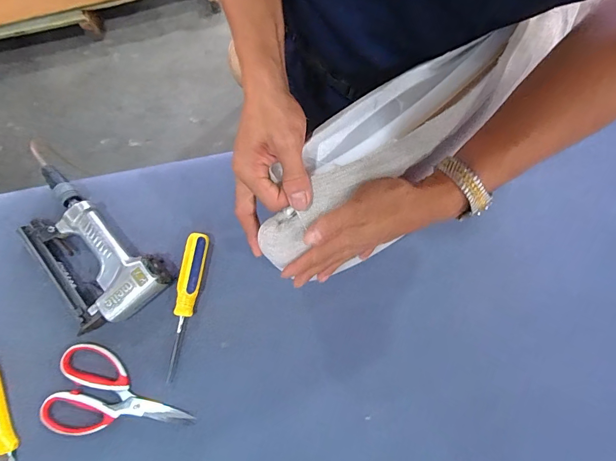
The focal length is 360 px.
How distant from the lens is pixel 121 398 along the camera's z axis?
1.581 feet

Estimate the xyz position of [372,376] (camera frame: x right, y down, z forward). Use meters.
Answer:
(0.087, 0.197, 0.495)

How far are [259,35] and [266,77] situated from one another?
40 mm

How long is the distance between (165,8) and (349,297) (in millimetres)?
1508

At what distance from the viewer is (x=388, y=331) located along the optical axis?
504 millimetres

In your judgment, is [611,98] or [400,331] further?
[400,331]

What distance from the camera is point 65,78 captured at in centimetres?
143.1

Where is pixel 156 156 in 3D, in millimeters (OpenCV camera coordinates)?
(-567, -277, 1367)

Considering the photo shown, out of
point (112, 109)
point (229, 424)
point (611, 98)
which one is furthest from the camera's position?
point (112, 109)

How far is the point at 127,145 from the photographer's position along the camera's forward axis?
1.376m

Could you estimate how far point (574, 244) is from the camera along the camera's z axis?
54.4 cm

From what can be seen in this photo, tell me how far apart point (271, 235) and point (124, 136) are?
128.6 cm

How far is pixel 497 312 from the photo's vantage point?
53.2 cm

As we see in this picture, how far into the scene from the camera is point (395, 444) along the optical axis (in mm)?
477

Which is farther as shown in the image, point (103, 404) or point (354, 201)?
point (103, 404)

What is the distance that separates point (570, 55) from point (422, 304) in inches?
13.31

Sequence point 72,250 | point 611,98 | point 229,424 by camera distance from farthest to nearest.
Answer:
point 72,250, point 229,424, point 611,98

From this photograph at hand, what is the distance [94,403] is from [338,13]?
54.3 centimetres

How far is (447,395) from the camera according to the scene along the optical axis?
19.82 inches

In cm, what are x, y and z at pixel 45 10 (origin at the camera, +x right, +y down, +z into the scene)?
(-99.1, -83.4, 137.3)

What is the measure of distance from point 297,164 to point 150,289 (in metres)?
0.296

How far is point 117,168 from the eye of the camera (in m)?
1.343

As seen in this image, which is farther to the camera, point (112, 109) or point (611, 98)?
point (112, 109)
